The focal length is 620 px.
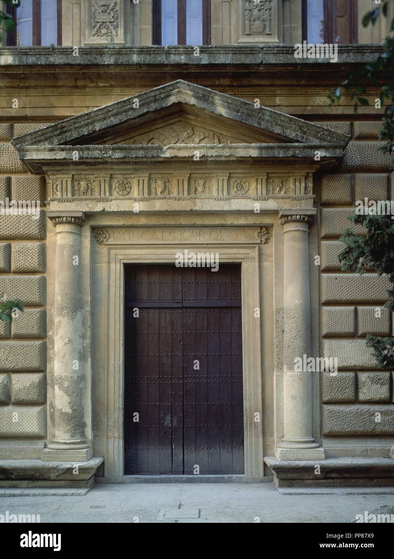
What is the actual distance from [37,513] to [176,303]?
11.6 ft

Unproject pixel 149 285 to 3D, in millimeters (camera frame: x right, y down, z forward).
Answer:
(-723, 89, 9438)

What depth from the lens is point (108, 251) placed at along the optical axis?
926 cm

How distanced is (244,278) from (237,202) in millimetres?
1133

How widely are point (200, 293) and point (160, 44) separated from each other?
394cm

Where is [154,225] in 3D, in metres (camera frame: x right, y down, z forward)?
(-0.62, -0.80, 9.16)

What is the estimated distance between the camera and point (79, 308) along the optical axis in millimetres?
8875

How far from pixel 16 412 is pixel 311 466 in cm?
419

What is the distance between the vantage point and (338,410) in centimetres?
888

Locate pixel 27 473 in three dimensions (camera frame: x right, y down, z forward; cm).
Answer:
(-229, 264, 845)

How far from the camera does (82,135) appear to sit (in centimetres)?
874

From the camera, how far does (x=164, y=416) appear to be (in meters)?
9.25

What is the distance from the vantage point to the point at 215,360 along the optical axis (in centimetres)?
932

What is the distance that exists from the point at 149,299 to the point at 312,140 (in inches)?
131

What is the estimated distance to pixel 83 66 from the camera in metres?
9.04

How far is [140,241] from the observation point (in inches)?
363

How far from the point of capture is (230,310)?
941 centimetres

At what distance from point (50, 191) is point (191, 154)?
7.12ft
